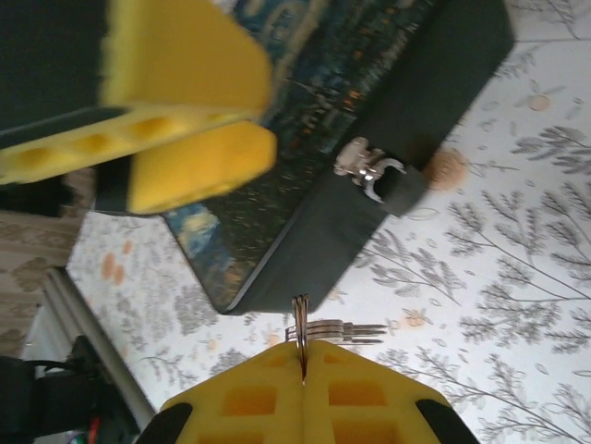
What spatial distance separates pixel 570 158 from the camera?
19.3 cm

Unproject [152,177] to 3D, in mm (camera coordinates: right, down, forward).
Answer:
(-59, -18, 145)

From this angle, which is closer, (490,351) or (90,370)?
(490,351)

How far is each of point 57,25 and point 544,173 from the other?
225 millimetres

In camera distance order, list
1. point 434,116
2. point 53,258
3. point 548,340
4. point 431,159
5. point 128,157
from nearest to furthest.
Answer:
point 128,157 → point 548,340 → point 434,116 → point 431,159 → point 53,258

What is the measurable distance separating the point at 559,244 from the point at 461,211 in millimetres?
54

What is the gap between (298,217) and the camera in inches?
7.67

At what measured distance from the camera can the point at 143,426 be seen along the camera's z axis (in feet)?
1.25

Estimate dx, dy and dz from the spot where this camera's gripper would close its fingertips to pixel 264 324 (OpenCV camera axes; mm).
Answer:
(-30, 51, 211)

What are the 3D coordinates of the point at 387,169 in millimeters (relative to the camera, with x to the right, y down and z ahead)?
(52, -30, 209)

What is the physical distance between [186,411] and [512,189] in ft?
0.69

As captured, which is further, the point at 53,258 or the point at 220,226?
the point at 53,258

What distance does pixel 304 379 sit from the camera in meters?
0.07

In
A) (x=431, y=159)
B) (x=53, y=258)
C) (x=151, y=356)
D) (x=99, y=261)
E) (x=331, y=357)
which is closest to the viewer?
(x=331, y=357)

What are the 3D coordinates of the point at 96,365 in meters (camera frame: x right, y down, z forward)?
(-0.260, 0.186, 0.460)

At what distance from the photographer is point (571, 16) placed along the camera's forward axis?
20.7 centimetres

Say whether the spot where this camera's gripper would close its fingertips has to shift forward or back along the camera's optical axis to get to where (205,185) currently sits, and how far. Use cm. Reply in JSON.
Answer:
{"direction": "forward", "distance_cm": 5.1}

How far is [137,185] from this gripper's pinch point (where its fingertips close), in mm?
98

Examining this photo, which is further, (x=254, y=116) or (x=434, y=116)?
(x=434, y=116)

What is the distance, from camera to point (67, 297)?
23.01 inches

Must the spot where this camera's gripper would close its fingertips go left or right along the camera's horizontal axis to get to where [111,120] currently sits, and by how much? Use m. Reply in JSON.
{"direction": "left", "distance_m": 0.036}

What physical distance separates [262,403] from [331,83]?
17.0 centimetres

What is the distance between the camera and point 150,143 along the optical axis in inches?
3.29

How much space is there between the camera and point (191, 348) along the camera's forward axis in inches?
14.11

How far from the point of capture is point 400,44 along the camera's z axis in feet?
0.57

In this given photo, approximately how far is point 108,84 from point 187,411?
58 millimetres
